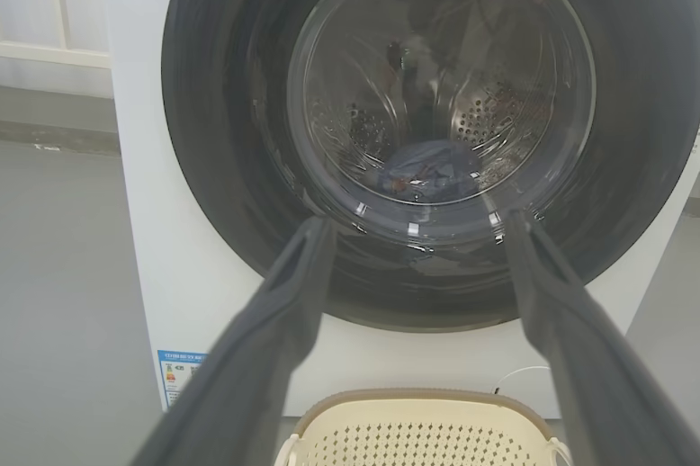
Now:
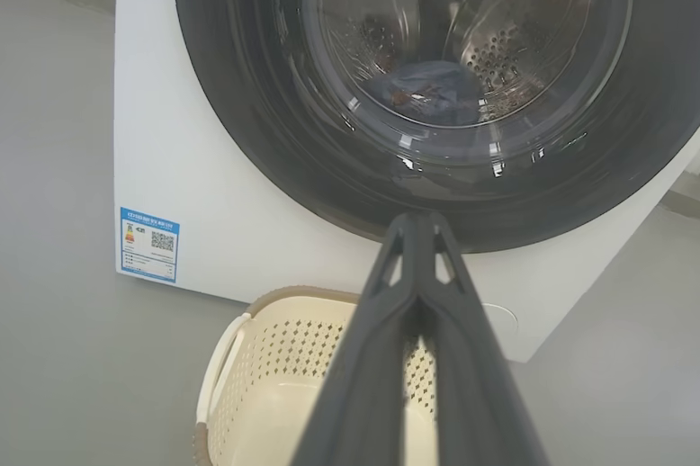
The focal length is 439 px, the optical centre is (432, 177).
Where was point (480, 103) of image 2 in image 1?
[475, 175]
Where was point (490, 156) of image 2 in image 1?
[492, 227]
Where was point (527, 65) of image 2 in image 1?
[511, 132]
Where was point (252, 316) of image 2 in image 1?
[300, 435]
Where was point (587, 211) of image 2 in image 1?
[606, 257]
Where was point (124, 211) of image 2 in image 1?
[161, 353]
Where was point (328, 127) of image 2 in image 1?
[337, 233]
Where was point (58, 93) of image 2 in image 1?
[82, 241]
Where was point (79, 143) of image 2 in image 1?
[108, 287]
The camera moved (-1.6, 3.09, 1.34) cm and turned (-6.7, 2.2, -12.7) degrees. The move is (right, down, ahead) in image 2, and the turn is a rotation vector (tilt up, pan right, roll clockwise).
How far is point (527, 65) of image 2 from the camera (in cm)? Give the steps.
In image 1: (511, 132)
Lens distortion: small
Without the rotation = (511, 132) rotated by (6.7, -2.2, 12.7) degrees = (509, 97)
Shift in y = 97 - 65 = 32 px
Pixels from centre = 97 - 177 = -80 px
Depth = (focal length * move down - pixels from centre * move ahead) / shift = (439 * 3.09 - (-80) * 1.34) / 32 = (1356.51 - (-107.2)) / 32 = 1463.71 / 32 = 45.7 cm
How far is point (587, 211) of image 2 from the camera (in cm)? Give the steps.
In image 1: (606, 257)
Lens distortion: small
Without the rotation = (606, 257) rotated by (6.7, -2.2, 12.7) degrees = (568, 238)
Shift in y = 238 - 211 = 27 px
Pixels from centre = 238 - 177 = 61 px
Depth = (focal length * move down - pixels from centre * move ahead) / shift = (439 * 3.09 - 61 * 1.34) / 27 = (1356.51 - 81.74) / 27 = 1274.77 / 27 = 47.2 cm
